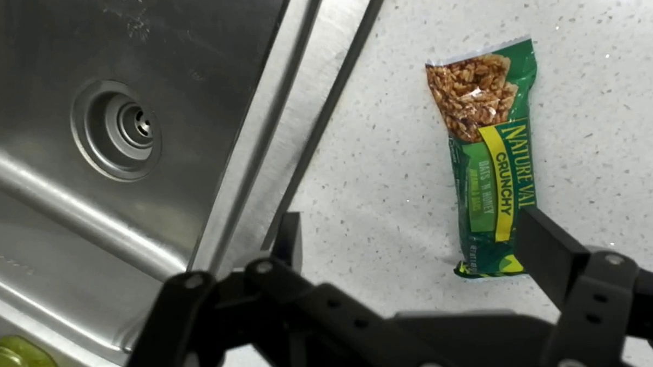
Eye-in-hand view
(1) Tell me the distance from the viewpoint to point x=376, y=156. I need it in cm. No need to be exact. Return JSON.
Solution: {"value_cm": 25}
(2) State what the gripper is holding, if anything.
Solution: Nothing is clearly held
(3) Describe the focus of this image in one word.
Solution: Sharp
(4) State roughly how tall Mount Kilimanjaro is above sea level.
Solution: Mount Kilimanjaro is about 5,895 metres above sea level.
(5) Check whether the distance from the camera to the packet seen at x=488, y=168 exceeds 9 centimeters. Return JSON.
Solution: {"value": true}
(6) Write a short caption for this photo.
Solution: Granola bar beside a metal sink
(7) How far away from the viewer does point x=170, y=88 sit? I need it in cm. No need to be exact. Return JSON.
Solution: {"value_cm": 41}
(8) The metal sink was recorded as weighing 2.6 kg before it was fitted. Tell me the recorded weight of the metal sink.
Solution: The metal sink was recorded as weighing 2.6 kg.
